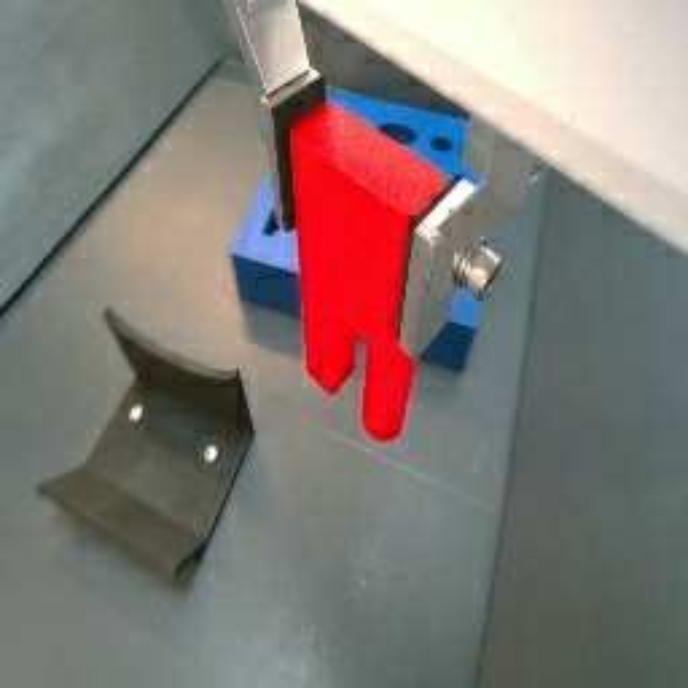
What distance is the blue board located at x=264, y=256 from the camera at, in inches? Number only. 15
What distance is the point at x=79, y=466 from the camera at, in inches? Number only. 14
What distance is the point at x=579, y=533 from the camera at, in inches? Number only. 11
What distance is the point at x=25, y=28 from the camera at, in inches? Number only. 19
